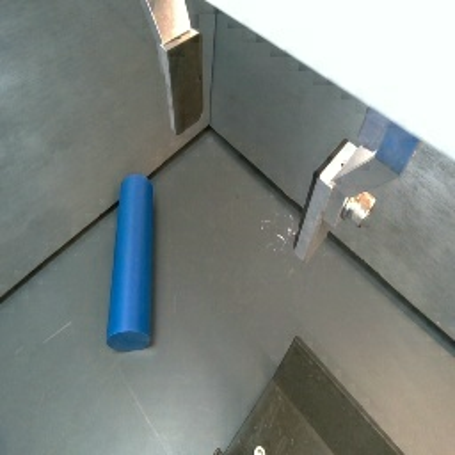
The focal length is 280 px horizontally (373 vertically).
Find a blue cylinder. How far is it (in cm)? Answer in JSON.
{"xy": [130, 311], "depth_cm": 25.9}
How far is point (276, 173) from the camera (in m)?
0.371
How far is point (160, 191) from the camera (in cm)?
37.8
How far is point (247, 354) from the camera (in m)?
0.279
